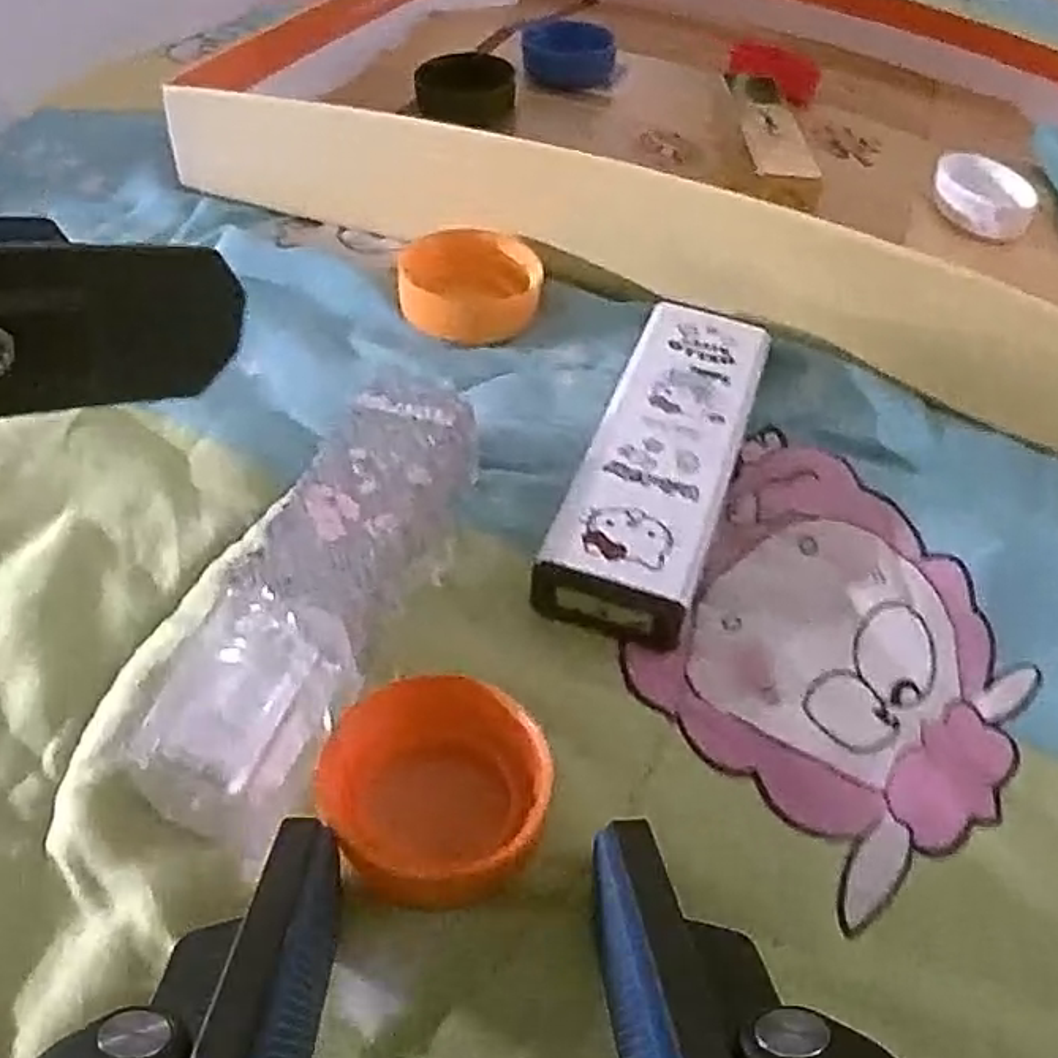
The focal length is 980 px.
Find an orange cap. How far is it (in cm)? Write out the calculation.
Location: (432, 785)
Edges: (377, 691), (502, 885)
Size in pixels = √((502 − 377)² + (885 − 691)²) = 231 px
Actual size ≈ 3.0 cm
Distance from the camera = focal length × actual size / size in pixels = 980 × 3.0 / 231 = 12.7 cm
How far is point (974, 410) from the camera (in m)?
0.18
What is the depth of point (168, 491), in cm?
17.2
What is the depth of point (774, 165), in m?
0.22
